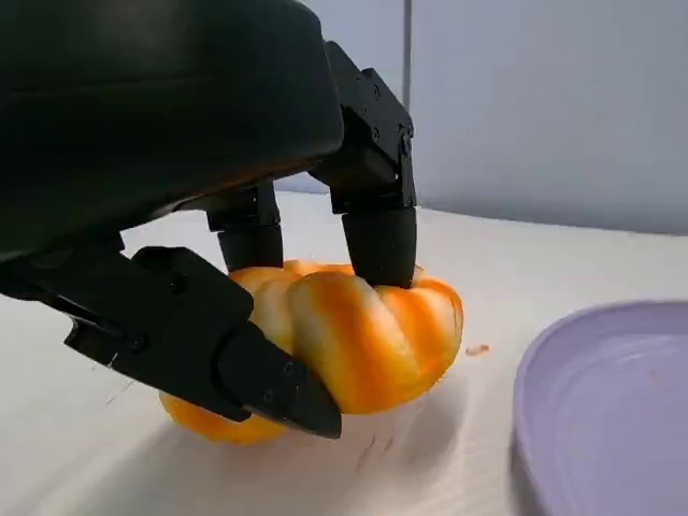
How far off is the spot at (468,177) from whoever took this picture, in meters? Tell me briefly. I'd estimate 0.428 m.
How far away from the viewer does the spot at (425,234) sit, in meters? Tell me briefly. Roughly 0.377 m.
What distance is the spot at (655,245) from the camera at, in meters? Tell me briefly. About 0.334 m from the camera.
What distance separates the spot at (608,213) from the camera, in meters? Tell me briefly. 0.396 m.
